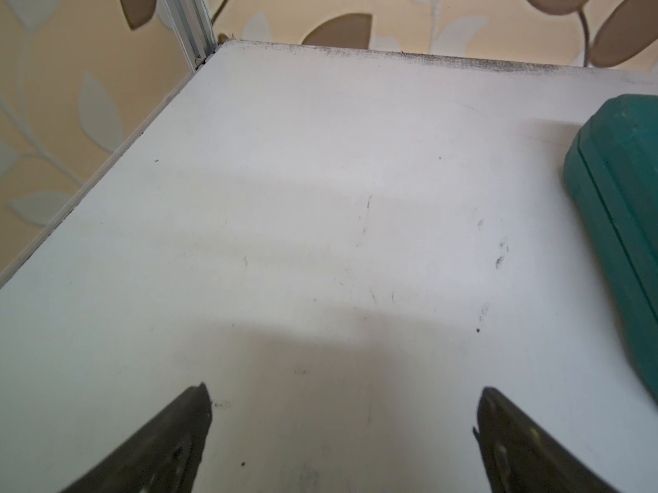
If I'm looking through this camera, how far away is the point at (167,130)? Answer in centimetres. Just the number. 27.9
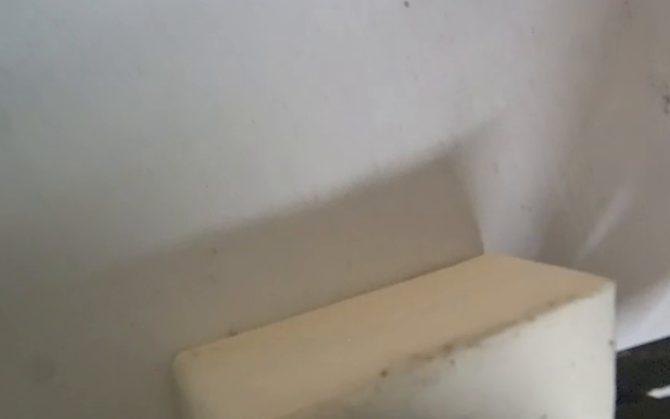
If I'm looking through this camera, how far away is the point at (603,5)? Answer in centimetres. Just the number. 13.6
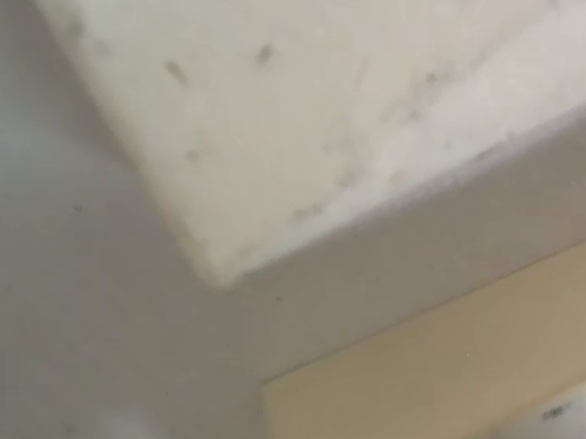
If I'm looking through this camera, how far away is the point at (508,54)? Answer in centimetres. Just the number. 5.8
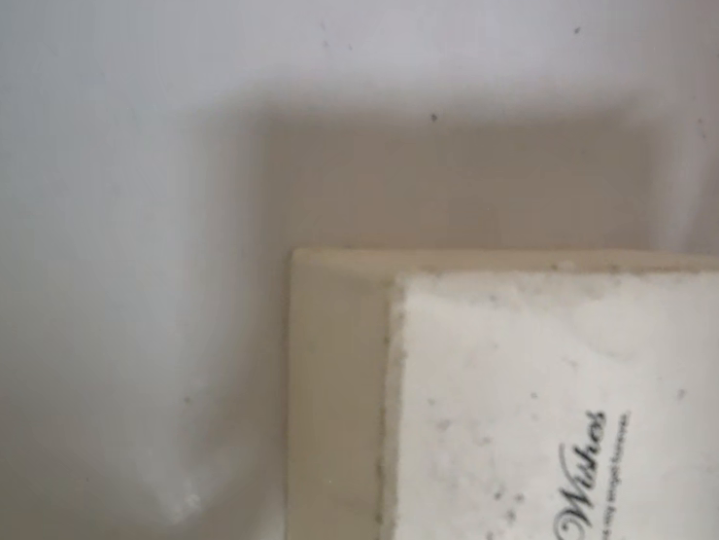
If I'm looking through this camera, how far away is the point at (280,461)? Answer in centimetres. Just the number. 10.9
